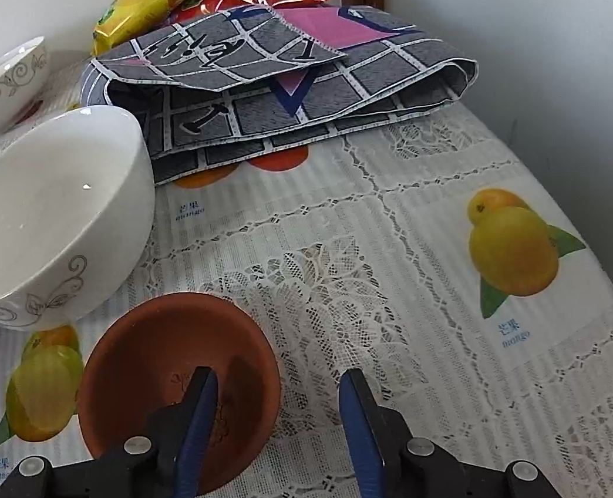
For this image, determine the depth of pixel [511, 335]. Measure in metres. 0.135 m
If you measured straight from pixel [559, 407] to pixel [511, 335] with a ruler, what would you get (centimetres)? 4.0 cm
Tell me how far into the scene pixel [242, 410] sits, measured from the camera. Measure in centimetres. 10.7 cm
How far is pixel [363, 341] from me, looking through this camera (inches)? 5.4 in
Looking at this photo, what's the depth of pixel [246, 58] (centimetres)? 23.4 cm
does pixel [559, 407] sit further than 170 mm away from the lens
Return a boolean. false
